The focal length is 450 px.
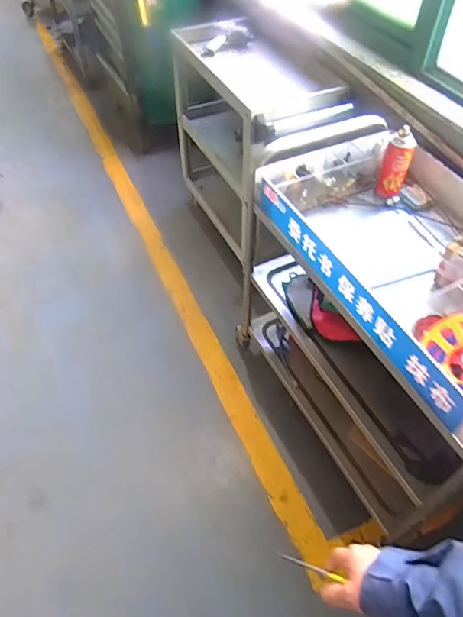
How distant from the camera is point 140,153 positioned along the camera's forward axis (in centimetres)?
255.7

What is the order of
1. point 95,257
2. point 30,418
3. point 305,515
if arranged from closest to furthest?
1. point 305,515
2. point 30,418
3. point 95,257

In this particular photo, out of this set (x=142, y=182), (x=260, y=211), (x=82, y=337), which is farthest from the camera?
(x=142, y=182)

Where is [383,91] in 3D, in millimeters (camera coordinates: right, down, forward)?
(440, -630, 1307)

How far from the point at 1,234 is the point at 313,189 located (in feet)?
5.318

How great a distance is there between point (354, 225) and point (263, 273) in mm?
308

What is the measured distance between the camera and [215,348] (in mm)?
1729

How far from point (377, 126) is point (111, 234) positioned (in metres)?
1.301

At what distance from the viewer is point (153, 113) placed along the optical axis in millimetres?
2311

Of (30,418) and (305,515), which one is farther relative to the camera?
(30,418)

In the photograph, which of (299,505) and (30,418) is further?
(30,418)

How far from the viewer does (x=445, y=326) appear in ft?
2.808

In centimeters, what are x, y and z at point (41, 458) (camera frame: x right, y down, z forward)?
(-62.4, 49.4, 148.3)

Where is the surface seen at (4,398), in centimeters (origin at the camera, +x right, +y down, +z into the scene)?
(-80.7, 32.0, 160.6)

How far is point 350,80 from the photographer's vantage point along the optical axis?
54.90 inches

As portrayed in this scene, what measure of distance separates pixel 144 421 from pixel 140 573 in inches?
18.41

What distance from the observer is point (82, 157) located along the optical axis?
2.524m

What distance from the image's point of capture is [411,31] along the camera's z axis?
130.8cm

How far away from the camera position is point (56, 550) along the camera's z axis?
132.9 centimetres

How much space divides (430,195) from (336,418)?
2.261 ft

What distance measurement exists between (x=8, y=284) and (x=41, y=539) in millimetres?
1046

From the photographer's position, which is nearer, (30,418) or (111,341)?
(30,418)

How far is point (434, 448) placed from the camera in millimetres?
1005
